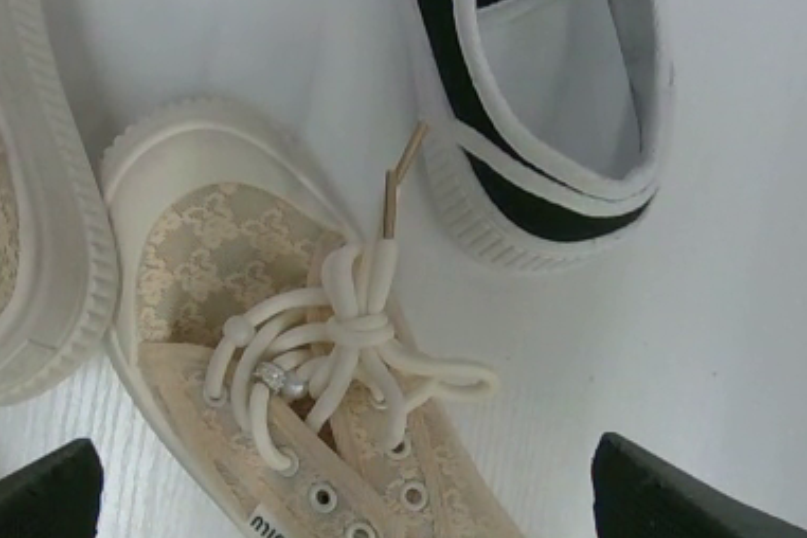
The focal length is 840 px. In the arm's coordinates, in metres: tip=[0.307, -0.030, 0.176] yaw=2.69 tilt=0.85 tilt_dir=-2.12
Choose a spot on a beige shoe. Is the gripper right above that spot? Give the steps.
Beige shoe: pixel (301, 411)
Where the gripper would land: (304, 402)
Error right in the picture ≈ 0.000 m
Error up in the picture ≈ -0.004 m
Picture right, in the arm's axes = (cos(yaw), sin(yaw)) = (cos(2.69), sin(2.69)) = (-0.900, 0.436)
Picture up, in the arm's axes = (-sin(yaw), cos(yaw)) = (-0.436, -0.900)
Move = error right × picture right + error up × picture up = 0.000 × (-0.900, 0.436) + (-0.004) × (-0.436, -0.900) = (0.002, 0.004) m
Goal = tip + move = (0.307, -0.030) + (0.002, 0.004) = (0.309, -0.026) m
Length of the move = √(0.002² + 0.004²) = 0.004 m
Lined up (within 0.02 m)? 0.004 < 0.02, so yes
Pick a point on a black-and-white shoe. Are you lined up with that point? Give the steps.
Black-and-white shoe: pixel (541, 66)
Where the gripper would land: (304, 402)
Error right in the picture ≈ 0.087 m
Error up in the picture ≈ 0.114 m
Picture right, in the arm's axes = (cos(yaw), sin(yaw)) = (cos(2.69), sin(2.69)) = (-0.900, 0.436)
Picture up, in the arm's axes = (-sin(yaw), cos(yaw)) = (-0.436, -0.900)
Move = error right × picture right + error up × picture up = 0.087 × (-0.900, 0.436) + 0.114 × (-0.436, -0.900) = (-0.128, -0.065) m
Goal = tip + move = (0.307, -0.030) + (-0.128, -0.065) = (0.179, -0.095) m
Length of the move = √((-0.128)² + (-0.065)²) = 0.144 m
Lined up (within 0.02 m)? 0.144 ≥ 0.02, so no
